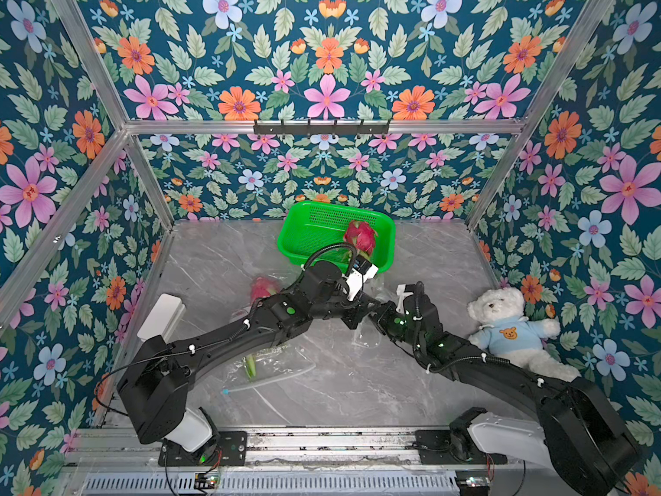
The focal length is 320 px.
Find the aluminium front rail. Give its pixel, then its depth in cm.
(103, 461), 74.2 cm
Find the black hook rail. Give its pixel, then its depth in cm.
(334, 129), 93.2 cm
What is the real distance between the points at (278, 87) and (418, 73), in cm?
37.7
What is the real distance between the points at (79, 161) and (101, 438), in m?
0.689
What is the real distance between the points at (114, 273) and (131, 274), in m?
0.095
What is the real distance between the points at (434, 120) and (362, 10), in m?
0.376
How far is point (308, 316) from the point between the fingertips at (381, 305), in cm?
21.1
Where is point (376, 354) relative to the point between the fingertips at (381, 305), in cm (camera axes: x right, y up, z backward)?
2.8, -16.9, -17.1
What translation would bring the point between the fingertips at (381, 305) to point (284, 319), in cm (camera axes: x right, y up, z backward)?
-21.1, 0.3, 16.4
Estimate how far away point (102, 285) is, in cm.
89.2
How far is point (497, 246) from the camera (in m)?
1.111
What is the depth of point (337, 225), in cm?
118.8
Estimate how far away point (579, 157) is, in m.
0.785
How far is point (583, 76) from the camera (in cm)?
77.1
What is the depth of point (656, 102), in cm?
61.3
